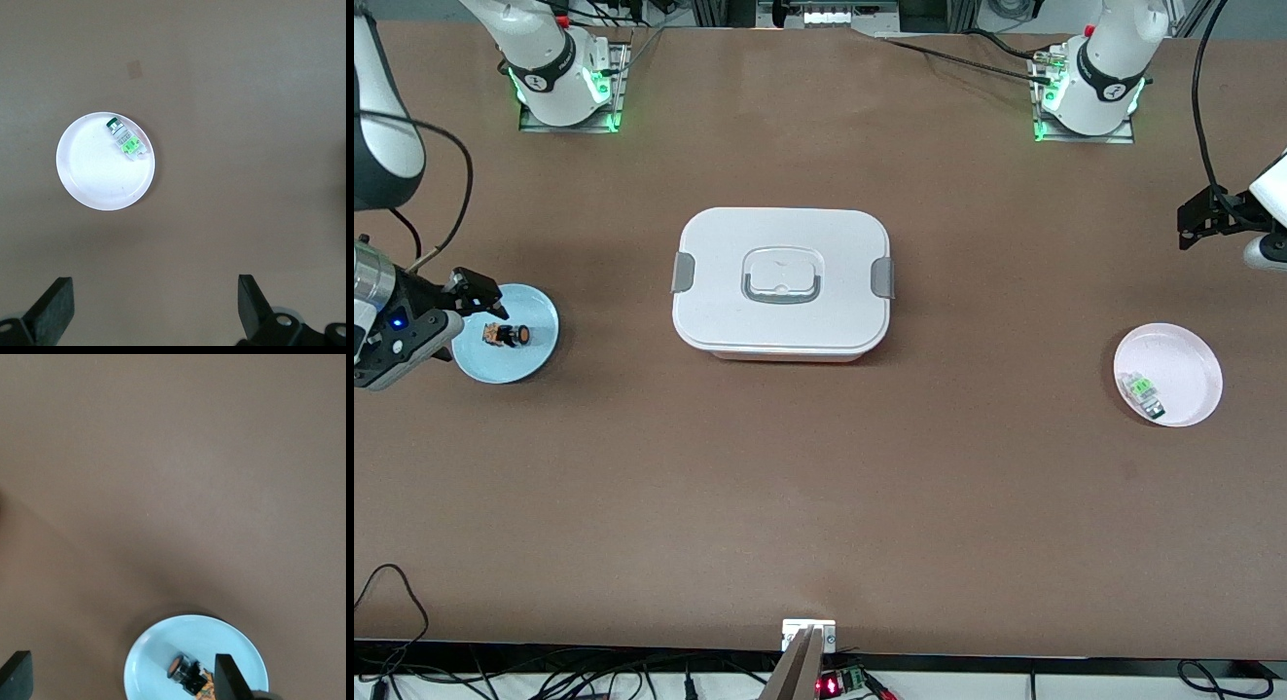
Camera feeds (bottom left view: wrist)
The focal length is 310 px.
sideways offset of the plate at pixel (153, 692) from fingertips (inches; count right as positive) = 0.9
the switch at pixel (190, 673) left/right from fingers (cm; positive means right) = 6.9
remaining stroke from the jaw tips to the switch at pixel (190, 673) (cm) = 21.7
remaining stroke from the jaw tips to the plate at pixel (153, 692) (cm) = 24.4
